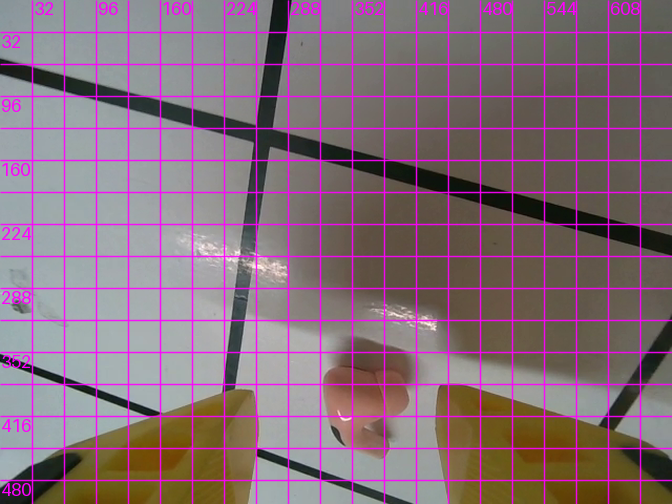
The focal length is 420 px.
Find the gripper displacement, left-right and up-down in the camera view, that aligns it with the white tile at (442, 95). 19mm right; 64mm up.
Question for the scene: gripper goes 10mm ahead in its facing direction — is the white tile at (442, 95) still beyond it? Yes.
